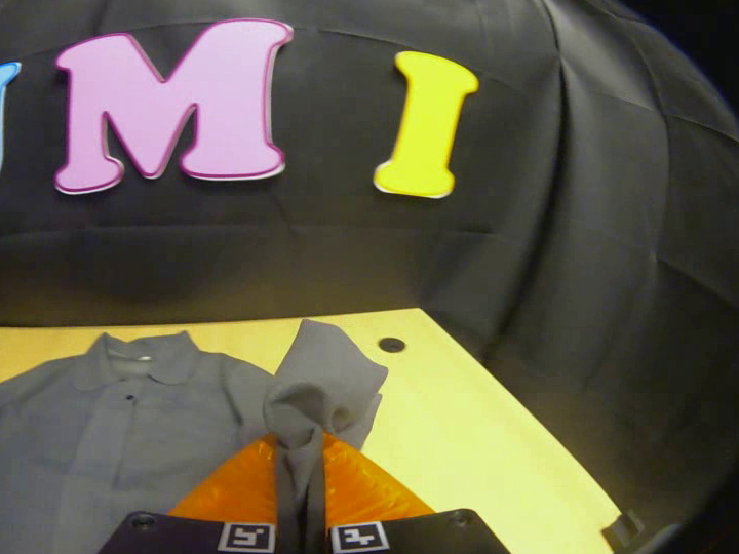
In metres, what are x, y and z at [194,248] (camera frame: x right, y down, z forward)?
(-0.284, -0.057, 0.487)

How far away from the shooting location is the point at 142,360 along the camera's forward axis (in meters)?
0.44

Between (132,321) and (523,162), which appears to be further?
(523,162)

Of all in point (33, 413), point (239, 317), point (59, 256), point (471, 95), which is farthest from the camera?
point (239, 317)

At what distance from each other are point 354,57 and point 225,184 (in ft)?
1.00

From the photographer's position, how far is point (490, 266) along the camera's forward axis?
2.399 ft

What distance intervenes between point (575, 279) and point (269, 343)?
0.65 metres

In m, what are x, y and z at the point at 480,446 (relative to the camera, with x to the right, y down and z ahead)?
(0.163, 0.246, 0.370)

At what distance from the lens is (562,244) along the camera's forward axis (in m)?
0.64

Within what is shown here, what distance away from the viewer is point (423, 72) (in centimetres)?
44.7

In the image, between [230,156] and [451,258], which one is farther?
[451,258]

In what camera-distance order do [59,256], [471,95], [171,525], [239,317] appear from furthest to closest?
1. [239,317]
2. [471,95]
3. [59,256]
4. [171,525]

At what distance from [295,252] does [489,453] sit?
18.72 inches

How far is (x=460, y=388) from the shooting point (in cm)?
49.4

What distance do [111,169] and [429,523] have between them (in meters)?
0.54

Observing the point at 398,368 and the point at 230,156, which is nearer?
the point at 230,156

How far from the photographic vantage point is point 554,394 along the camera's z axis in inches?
24.71

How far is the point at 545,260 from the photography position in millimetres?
677

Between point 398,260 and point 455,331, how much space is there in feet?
0.91

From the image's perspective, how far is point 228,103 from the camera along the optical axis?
37.3 centimetres

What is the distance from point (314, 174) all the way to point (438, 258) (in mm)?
336

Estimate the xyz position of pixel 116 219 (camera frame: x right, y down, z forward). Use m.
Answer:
(-0.384, -0.112, 0.396)

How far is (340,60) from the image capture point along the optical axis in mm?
397
